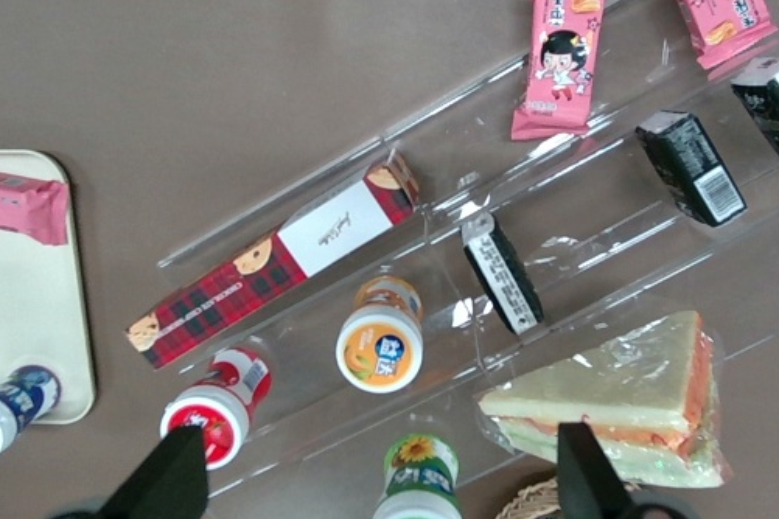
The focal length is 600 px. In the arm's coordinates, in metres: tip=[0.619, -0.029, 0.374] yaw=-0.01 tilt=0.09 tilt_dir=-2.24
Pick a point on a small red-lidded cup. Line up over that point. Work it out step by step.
Small red-lidded cup: pixel (220, 404)
Going straight down, the gripper lands at: (440, 196)
Error right in the picture ~ -0.140 m
Error up in the picture ~ -0.110 m
Picture right, in the arm's axes = (cos(yaw), sin(yaw)) = (cos(-0.01), sin(-0.01)) = (1.000, -0.010)
Picture up, in the arm's axes = (-sin(yaw), cos(yaw)) = (0.010, 1.000)
Move = error right * picture right + error up * picture up = -0.140 * (1.000, -0.010) + (-0.110) * (0.010, 1.000) = (-0.141, -0.109) m
Target = tip + move = (0.619, -0.029) + (-0.141, -0.109) = (0.478, -0.138) m
Length of the move = sqrt((-0.141)**2 + (-0.109)**2) = 0.178 m
Lined up to begin with (within 0.02 m)? 0.178 >= 0.02, so no
